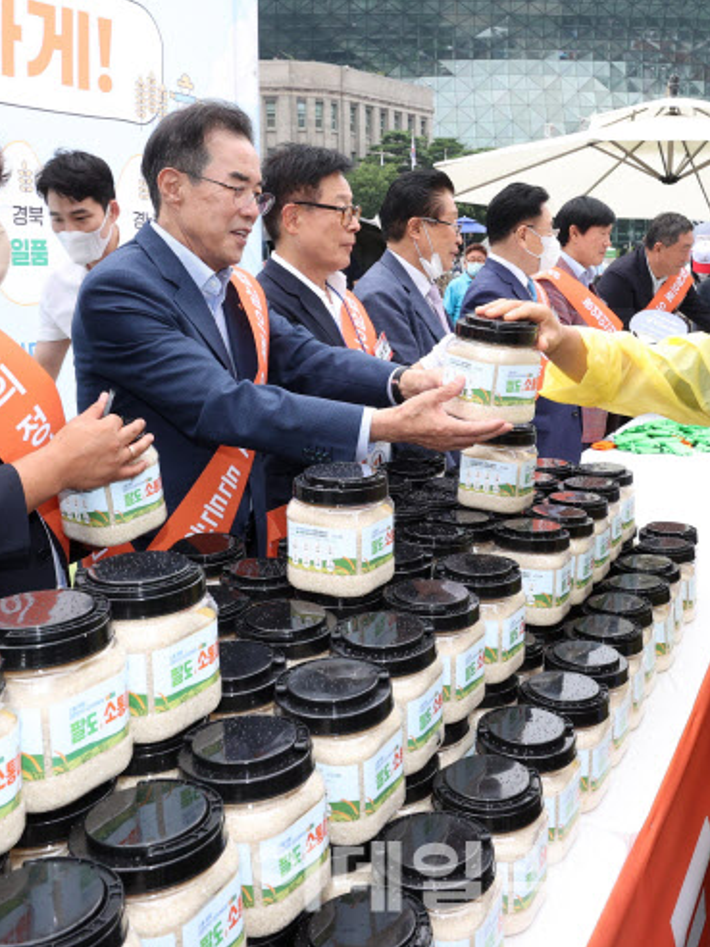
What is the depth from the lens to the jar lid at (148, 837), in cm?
92.6
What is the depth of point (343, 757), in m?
1.19
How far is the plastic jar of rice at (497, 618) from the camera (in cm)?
164.7
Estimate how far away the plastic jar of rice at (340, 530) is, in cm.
152.0
